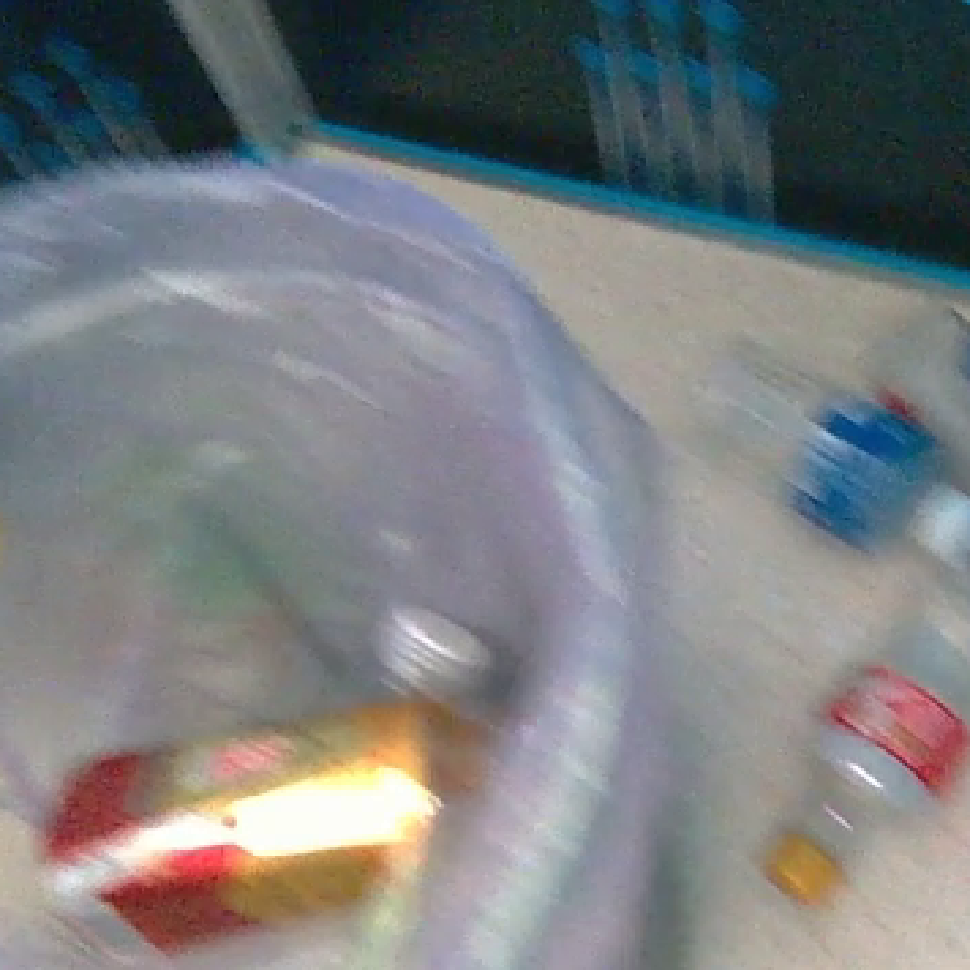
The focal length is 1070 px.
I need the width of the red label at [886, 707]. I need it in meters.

approx. 0.029 meters

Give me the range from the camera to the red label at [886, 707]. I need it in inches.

approx. 17.0 inches

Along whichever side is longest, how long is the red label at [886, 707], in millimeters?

approx. 54 millimeters

